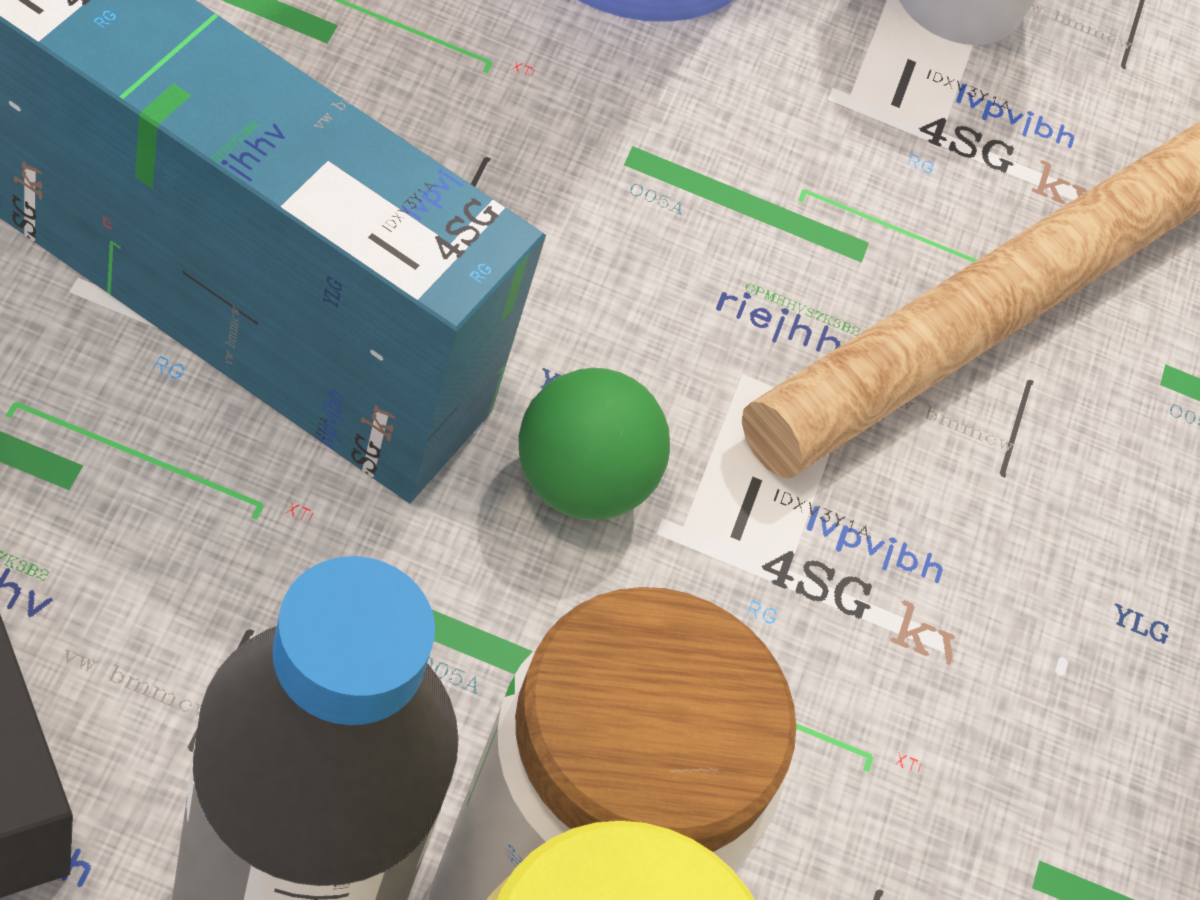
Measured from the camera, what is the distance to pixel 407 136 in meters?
0.728

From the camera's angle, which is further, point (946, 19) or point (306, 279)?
point (946, 19)

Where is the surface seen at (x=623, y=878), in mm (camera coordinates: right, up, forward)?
(4, -82, 452)

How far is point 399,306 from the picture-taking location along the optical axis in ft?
1.951

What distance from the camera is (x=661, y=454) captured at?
647 millimetres

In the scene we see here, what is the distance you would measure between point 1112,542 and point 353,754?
0.311 meters

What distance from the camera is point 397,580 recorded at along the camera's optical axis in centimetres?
46.0

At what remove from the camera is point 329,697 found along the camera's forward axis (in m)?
0.448

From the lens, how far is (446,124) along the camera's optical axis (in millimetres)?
734

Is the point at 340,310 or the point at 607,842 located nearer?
the point at 607,842

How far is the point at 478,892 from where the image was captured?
53.9 centimetres

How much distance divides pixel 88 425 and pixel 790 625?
7.97 inches

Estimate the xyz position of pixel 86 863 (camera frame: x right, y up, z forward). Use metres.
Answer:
(-0.127, -0.102, 0.587)

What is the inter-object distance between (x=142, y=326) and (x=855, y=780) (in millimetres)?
237

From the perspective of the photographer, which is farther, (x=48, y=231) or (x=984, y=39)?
(x=984, y=39)

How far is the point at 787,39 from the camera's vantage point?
782 millimetres

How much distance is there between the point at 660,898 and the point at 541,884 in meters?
0.023

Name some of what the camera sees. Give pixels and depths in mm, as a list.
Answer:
- bottle [322,747]: 464 mm
